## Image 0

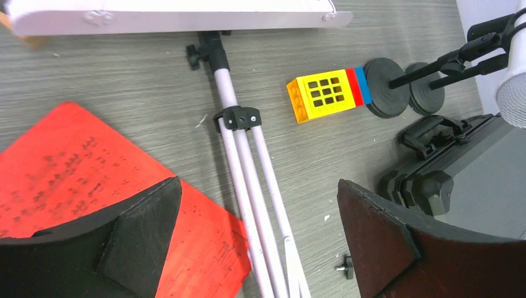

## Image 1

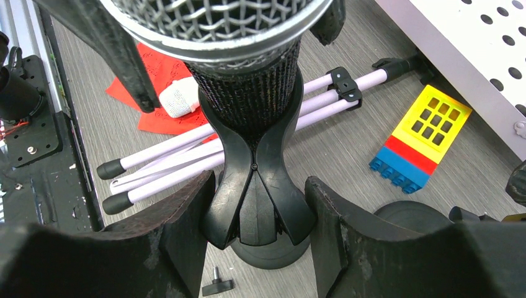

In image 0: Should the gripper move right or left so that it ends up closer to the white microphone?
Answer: Right
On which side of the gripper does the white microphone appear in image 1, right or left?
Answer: Left
